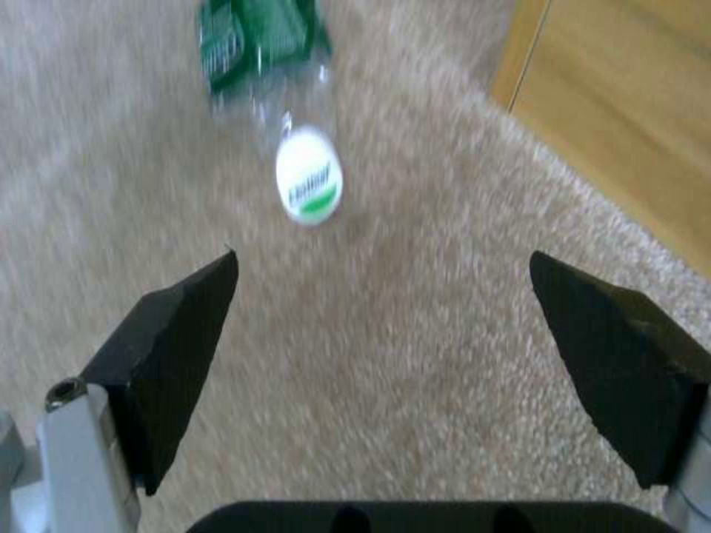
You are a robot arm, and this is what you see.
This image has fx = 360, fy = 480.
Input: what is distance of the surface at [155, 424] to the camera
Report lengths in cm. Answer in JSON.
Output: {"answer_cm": 7.8}
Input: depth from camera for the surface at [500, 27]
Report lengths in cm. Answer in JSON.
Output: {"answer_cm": 27.3}
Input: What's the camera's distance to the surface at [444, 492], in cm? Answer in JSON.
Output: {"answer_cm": 18.8}
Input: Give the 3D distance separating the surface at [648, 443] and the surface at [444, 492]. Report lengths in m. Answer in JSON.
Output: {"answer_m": 0.127}
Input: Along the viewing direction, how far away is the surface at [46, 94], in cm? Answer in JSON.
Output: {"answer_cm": 26.0}
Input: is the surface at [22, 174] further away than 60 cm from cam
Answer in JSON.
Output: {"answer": false}
